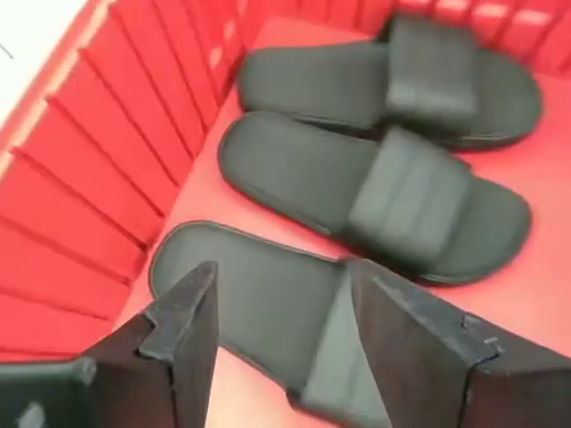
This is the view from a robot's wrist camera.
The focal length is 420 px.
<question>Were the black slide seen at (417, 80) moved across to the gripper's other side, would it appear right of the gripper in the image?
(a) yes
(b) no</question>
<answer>b</answer>
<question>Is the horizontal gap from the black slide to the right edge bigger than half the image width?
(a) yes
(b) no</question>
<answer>b</answer>
